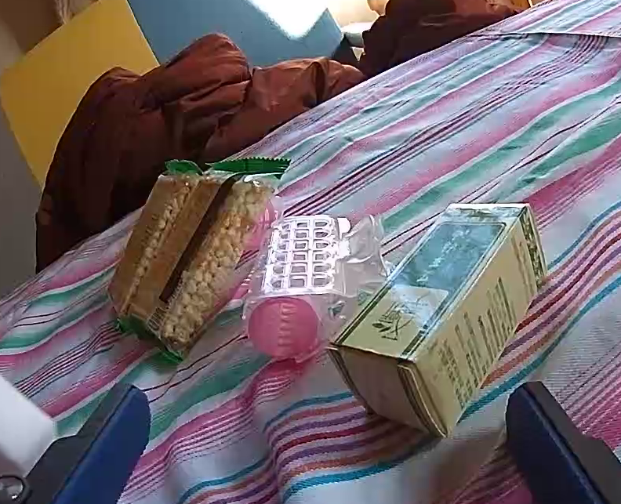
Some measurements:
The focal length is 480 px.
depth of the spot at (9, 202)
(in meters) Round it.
Around 0.97 m.

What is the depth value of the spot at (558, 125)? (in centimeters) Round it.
The spot at (558, 125) sits about 23 cm away.

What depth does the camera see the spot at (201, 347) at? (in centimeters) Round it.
Approximately 22 cm.

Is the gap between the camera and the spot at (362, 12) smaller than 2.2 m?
Yes.

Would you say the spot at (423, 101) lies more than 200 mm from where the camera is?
Yes.

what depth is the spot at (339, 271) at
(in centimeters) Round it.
The depth is 18 cm.

